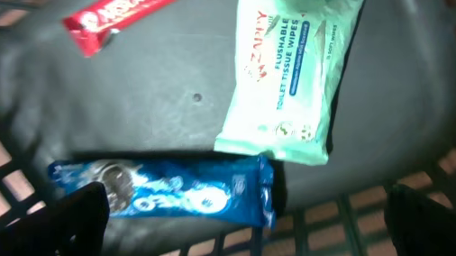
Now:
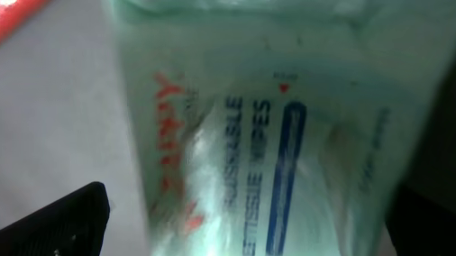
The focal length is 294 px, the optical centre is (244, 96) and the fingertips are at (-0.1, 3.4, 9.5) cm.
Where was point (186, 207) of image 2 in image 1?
[260, 67]
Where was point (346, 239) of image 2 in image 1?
[322, 80]
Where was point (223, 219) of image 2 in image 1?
[274, 73]
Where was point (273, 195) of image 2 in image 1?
[295, 61]
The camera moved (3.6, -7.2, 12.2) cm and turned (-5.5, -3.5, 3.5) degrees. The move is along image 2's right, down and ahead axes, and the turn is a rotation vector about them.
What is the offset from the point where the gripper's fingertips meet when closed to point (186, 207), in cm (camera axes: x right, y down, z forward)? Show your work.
Match in image 1: (260, 67)
Lens distortion: small
With the camera's turn undone = (260, 67) rotated by (5.5, 3.5, -3.5) degrees = (276, 36)
Parallax in y = 36 - 207 = -171 px
Pixels from centre = 36 - 96 = -60 px
Depth = (focal length * move down - pixels from centre * move ahead) / parallax = (294 * (-7.2) - (-60) * 12.2) / (-171) = (-2116.8 - (-732)) / (-171) = -1384.8 / (-171) = 8.1 cm
Right of the camera = (x - centre x) * depth / focal length = (186 - 244) * 8.1 / 294 = -1.6 cm
Down from the camera = (y - centre y) * depth / focal length = (207 - 96) * 8.1 / 294 = 3.1 cm
From the fingertips = (right, down, depth) - fingertips = (-1.6, 3.1, 8.1) - (-0.1, 3.4, 9.5) = (-1.5, -0.3, -1.4) cm
Would the fingertips close on that exact spot? yes
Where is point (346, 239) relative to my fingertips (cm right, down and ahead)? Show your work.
Match in image 1: (322, 80)
Lens distortion: small
With the camera's turn undone = (322, 80) rotated by (5.5, 3.5, -3.5) degrees = (340, 45)
Parallax in y = 45 - 239 = -194 px
Pixels from centre = 45 - 96 = -51 px
Depth = (focal length * move down - pixels from centre * move ahead) / parallax = (294 * (-7.2) - (-51) * 12.2) / (-194) = (-2116.8 - (-622.2)) / (-194) = -1494.6 / (-194) = 7.7 cm
Right of the camera = (x - centre x) * depth / focal length = (346 - 244) * 7.7 / 294 = 2.7 cm
Down from the camera = (y - centre y) * depth / focal length = (239 - 96) * 7.7 / 294 = 3.7 cm
From the fingertips = (right, down, depth) - fingertips = (2.7, 3.7, 7.7) - (-0.1, 3.4, 9.5) = (2.8, 0.3, -1.8) cm
Would the fingertips close on that exact spot? maybe
